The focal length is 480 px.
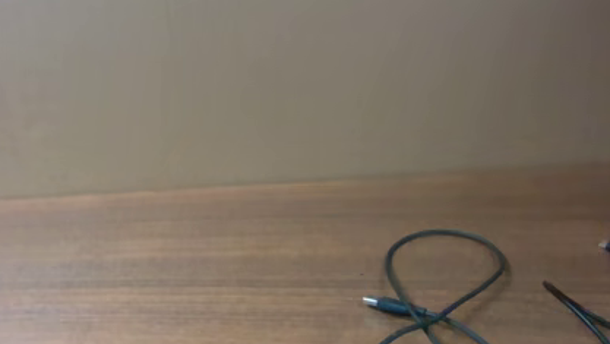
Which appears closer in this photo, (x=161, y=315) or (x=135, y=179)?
(x=161, y=315)

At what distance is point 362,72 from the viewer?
58.2cm

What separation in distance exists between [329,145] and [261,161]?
93 mm

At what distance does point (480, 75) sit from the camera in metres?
0.58

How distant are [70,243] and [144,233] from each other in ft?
0.30

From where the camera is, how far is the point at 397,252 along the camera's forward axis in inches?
18.25

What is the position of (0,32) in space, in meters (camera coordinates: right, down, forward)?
(-0.396, -0.183, 0.580)

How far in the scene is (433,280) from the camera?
419 mm

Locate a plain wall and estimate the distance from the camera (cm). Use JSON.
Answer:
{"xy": [247, 57], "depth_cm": 58.1}

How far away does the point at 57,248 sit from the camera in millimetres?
524

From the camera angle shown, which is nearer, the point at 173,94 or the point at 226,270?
the point at 226,270

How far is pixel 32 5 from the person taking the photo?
22.22 inches

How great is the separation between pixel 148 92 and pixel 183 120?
5.7 cm

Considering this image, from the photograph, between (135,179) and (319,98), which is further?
(135,179)

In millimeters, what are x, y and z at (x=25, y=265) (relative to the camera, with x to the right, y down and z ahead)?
(-315, 105, 494)

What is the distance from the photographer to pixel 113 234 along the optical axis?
54.3 centimetres

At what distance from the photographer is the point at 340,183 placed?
618mm

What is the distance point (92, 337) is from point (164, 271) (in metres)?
0.10

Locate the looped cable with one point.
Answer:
(439,303)
